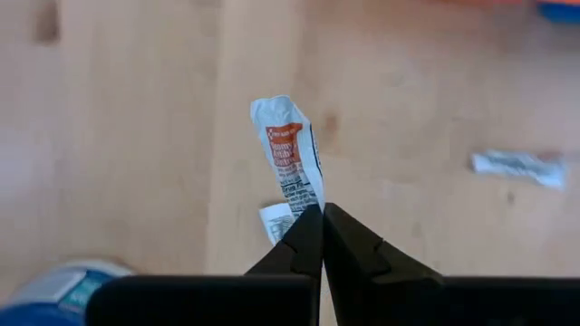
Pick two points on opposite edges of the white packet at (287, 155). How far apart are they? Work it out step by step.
Real span ≈ 1.7 cm
Edges: (270, 162), (315, 145)
Span in the image = sqrt((315 - 270)^2 + (162 - 145)^2) = 48 px
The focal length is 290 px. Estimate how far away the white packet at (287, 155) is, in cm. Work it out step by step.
Distance = focal length * real span / span in the image = 290 * 1.7 / 48 = 10.3 cm
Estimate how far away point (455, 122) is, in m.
0.177
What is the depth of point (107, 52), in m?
0.171
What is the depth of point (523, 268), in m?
0.203
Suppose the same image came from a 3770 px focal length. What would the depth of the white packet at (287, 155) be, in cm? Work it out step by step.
Distance = focal length * real span / span in the image = 3770 * 1.7 / 48 = 133.5 cm
